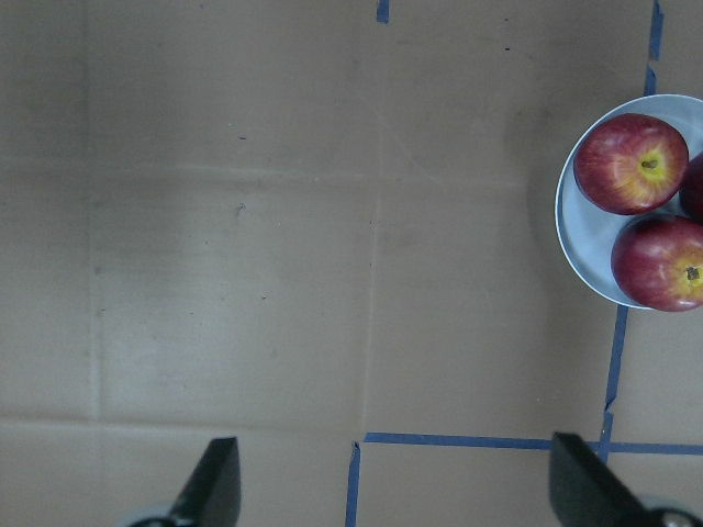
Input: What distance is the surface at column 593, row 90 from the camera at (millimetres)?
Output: 440 mm
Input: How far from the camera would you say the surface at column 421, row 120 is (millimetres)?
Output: 440 mm
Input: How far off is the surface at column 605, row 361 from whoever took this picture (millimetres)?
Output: 475 mm
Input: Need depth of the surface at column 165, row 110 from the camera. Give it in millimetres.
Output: 434 mm
